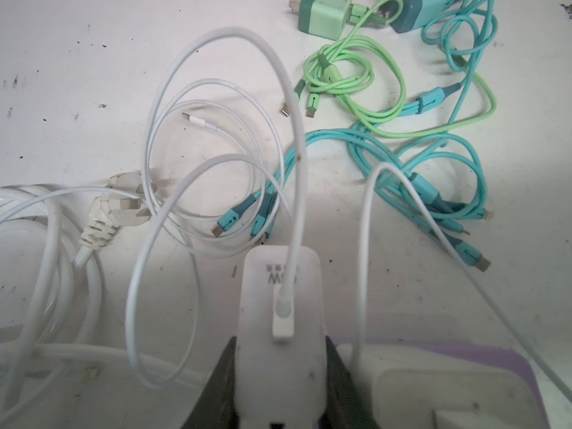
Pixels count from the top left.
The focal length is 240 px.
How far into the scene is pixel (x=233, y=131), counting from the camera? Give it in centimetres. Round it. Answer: 21 cm
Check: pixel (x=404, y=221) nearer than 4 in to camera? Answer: No
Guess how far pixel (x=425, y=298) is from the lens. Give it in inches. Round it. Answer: 6 in
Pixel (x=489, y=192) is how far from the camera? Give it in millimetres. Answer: 192 mm
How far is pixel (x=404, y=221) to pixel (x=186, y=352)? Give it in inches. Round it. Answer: 7 in
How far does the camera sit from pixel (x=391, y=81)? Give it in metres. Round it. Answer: 0.23 m
